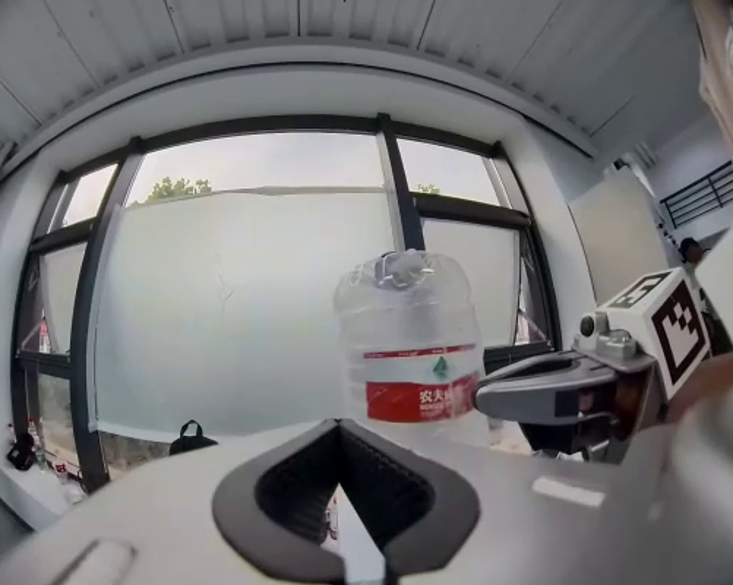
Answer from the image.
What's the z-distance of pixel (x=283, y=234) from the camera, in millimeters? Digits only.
990
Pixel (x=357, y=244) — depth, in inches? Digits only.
41.3
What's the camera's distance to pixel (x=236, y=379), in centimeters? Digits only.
78.9
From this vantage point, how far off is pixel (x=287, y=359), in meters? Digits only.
0.855
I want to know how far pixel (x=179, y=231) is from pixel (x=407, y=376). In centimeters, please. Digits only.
124.7
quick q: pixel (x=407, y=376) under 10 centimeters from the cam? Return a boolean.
false
